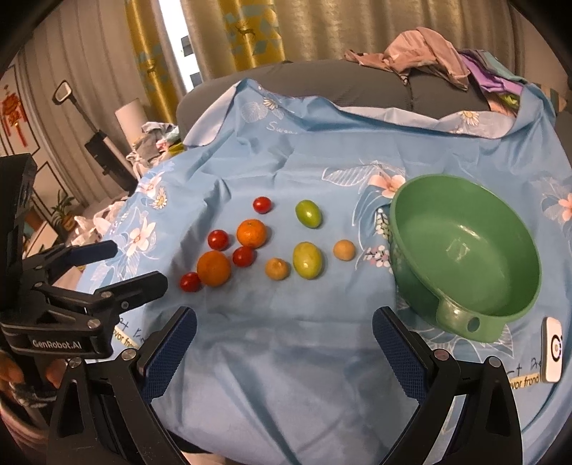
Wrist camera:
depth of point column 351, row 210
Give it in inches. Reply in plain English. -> From the lens, point column 351, row 210 is about 12.6 in away.
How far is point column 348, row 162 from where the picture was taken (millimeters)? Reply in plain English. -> Point column 348, row 162 is at a depth of 402 mm.
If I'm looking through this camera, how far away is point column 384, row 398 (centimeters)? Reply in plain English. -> The range from the camera to point column 384, row 398 is 14.9 cm.
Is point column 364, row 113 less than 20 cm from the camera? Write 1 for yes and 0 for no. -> 0
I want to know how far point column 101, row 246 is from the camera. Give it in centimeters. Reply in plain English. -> From the lens, point column 101, row 246 is about 16.3 cm away.
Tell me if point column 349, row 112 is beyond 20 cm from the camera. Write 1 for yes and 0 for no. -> 1
